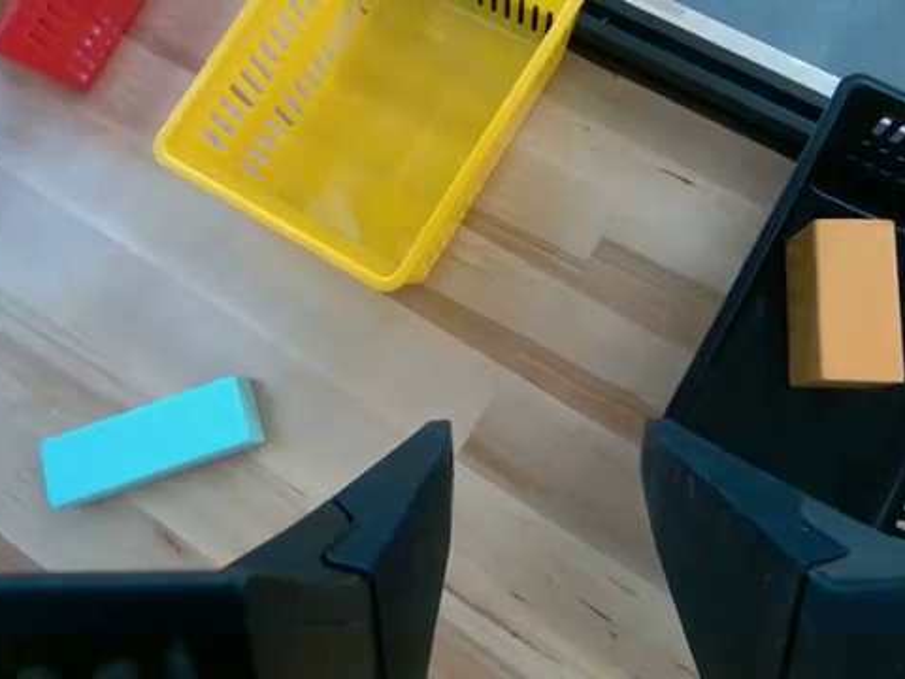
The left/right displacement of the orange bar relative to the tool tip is 11 cm right.
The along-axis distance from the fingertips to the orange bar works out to 12 cm.
